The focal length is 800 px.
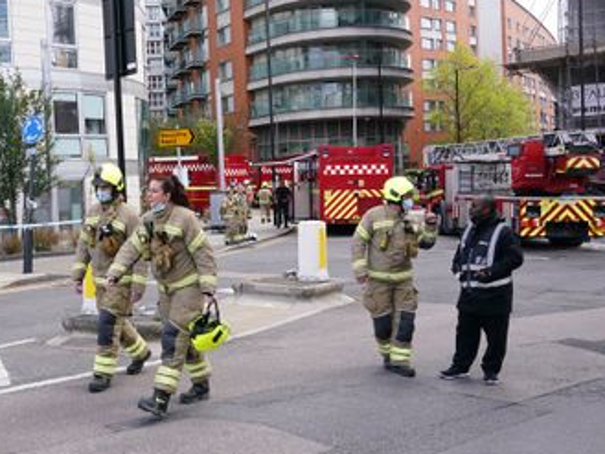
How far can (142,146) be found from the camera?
98.9 ft

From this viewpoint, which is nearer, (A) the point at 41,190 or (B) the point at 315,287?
(B) the point at 315,287

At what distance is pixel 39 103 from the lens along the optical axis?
66.7 feet

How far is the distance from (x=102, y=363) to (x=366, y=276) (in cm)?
256

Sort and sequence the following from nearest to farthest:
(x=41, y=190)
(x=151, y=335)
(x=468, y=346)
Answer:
(x=468, y=346), (x=151, y=335), (x=41, y=190)

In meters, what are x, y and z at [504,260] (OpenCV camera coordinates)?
(1.74, 0.29, 7.18)

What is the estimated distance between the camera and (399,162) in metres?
64.1

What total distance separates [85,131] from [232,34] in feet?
138

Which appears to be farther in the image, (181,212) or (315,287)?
(315,287)

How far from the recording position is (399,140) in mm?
63938

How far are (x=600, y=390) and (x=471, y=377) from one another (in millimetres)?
1044

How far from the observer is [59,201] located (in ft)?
84.1

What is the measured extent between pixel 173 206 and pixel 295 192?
2456 cm

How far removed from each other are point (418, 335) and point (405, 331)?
214 cm

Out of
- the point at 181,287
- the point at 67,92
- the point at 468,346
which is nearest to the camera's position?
the point at 181,287

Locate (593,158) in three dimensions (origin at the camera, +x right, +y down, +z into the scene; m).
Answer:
(7.13, -1.69, 20.77)

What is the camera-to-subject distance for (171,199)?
638 centimetres

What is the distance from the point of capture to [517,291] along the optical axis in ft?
43.3

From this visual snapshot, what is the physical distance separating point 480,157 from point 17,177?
13.0 metres

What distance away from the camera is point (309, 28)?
59431 mm

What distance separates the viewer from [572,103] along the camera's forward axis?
43.4 m

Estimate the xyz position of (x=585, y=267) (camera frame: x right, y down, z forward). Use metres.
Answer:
(5.58, 0.80, 16.68)

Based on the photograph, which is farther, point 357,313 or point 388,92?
point 388,92
